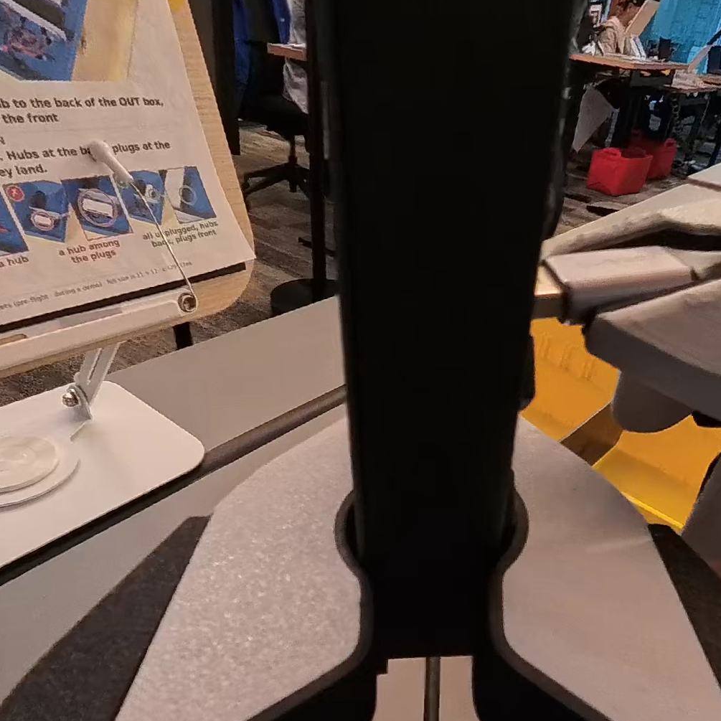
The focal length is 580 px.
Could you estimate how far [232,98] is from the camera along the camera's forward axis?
0.947 meters

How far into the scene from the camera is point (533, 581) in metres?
0.075

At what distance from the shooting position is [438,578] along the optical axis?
3.18 inches

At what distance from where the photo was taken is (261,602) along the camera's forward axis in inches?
2.99

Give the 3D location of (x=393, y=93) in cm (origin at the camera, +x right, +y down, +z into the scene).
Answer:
(0.4, -2.2, 5.4)

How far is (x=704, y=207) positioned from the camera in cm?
11.1

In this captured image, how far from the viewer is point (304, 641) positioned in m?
0.069

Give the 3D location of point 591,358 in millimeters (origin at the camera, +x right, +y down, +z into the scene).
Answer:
(215, 4, 508)

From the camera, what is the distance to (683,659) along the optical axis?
0.061 metres

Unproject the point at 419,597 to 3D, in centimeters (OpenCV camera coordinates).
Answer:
(1.0, 3.7, 8.3)

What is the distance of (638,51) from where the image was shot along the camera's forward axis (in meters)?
4.320

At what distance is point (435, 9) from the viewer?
51mm
